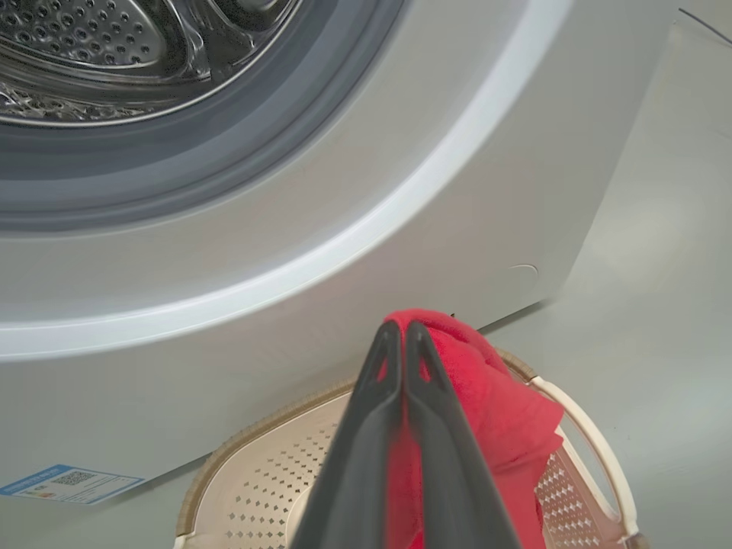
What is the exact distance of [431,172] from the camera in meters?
0.19

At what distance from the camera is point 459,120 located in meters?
0.17

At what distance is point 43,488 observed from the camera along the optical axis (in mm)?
314

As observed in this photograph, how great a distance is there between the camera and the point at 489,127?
0.17 m

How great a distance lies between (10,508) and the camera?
352 mm

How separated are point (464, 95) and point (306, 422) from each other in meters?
0.24

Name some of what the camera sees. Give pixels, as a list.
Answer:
- steel drum (63, 46)

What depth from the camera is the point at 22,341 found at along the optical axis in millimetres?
194

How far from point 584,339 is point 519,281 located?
0.621 feet

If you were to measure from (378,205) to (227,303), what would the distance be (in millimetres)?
103

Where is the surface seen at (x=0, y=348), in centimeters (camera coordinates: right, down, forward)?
(-17.9, 3.6, 19.0)

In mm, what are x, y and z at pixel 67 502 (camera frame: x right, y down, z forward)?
(-274, 209, 354)

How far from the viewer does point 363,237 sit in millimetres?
210

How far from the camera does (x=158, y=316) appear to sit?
0.709 feet
